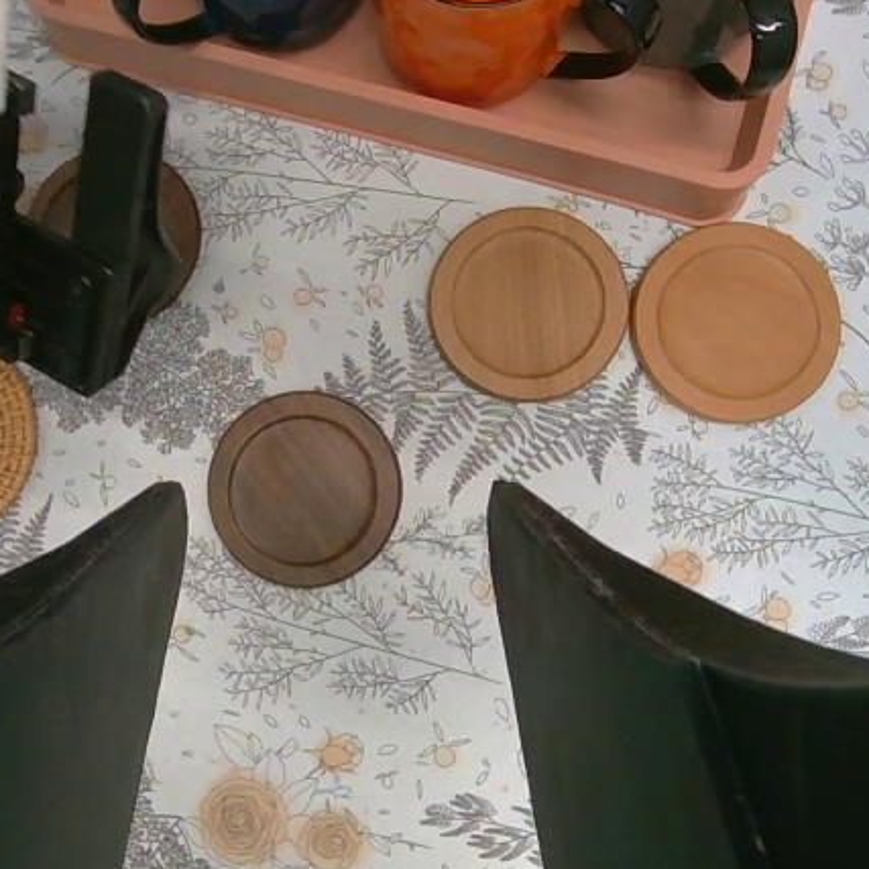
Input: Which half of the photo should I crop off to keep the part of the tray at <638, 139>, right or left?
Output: left
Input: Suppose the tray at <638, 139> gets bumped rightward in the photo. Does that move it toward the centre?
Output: no
